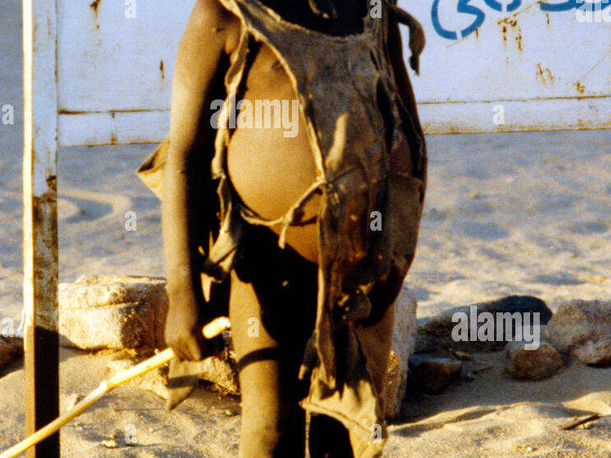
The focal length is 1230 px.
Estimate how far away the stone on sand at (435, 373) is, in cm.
439.1
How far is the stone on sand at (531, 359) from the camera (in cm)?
440.6
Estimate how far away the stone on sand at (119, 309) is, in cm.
446.9
